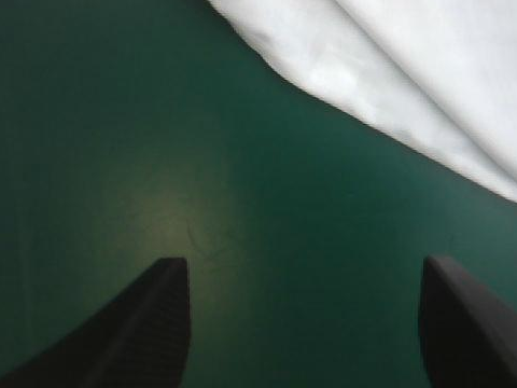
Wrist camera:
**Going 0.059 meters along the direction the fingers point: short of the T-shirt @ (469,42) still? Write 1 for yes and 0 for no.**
1

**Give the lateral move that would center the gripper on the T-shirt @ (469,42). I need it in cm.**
About 7.2 centimeters right.

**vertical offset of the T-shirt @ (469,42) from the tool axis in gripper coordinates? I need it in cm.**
The gripper should go 3.5 centimeters up.

